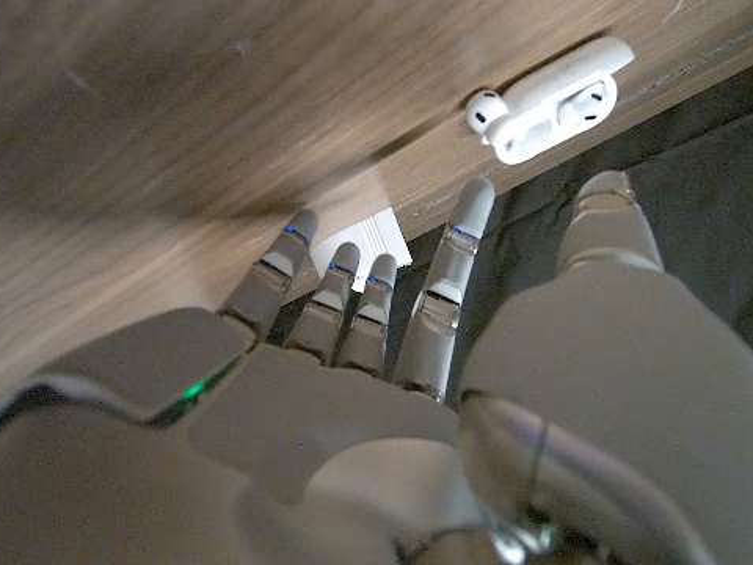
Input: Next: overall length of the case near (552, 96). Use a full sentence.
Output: The span of the case near (552, 96) along its longest direction is 6.7 centimeters.
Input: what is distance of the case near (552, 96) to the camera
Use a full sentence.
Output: The estimated depth of the case near (552, 96) from the camera is 15.4 centimeters.
